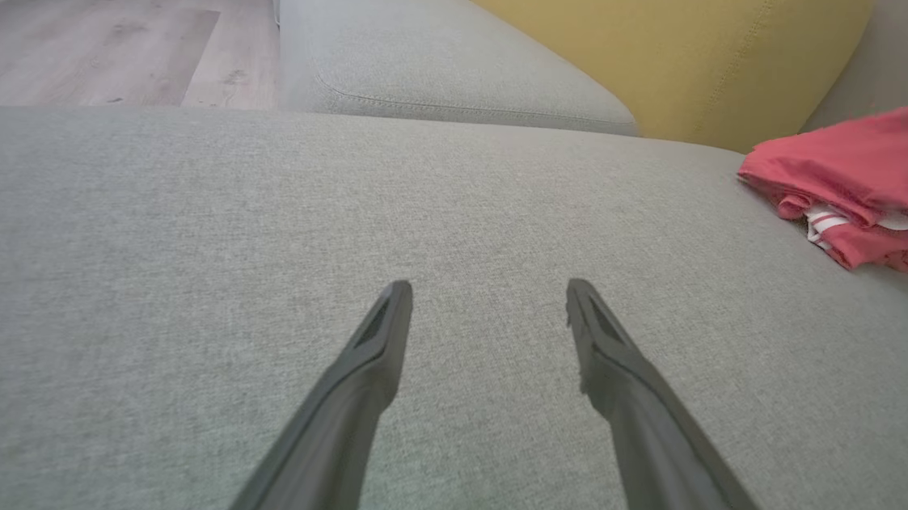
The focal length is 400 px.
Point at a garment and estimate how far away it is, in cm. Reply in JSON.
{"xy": [882, 185], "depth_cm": 30.8}
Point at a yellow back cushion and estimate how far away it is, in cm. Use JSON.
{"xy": [657, 32], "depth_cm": 69.2}
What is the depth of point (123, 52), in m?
1.17
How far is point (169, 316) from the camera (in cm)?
14.0
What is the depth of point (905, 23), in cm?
60.9
